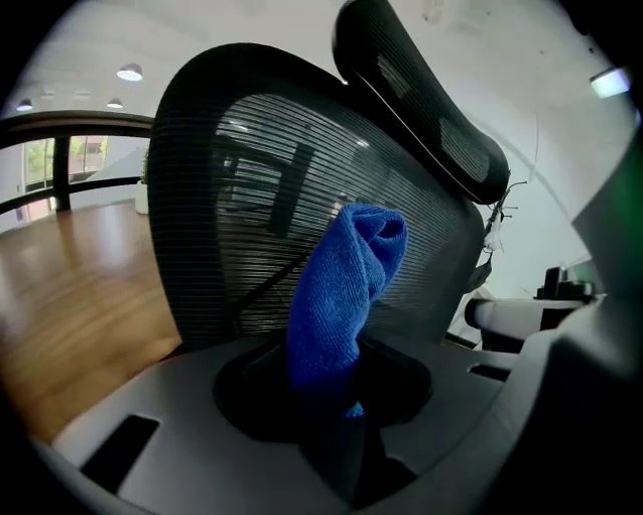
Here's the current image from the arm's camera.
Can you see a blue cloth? yes
